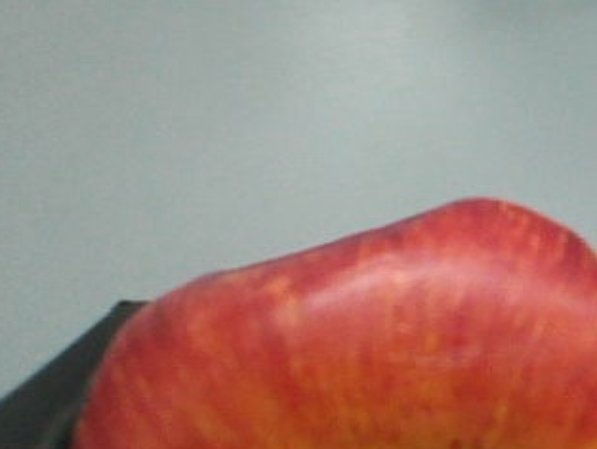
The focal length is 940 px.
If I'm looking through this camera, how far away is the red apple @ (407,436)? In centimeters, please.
8.7 cm.
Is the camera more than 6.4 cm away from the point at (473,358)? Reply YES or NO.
YES
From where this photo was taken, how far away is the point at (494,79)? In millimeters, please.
Close to 1258 mm.
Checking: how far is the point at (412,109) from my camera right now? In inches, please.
That's 49.9 in.
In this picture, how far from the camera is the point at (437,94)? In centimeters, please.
Roughly 126.8 cm from the viewpoint.
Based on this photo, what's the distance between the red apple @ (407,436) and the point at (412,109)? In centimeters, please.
About 120.1 cm.
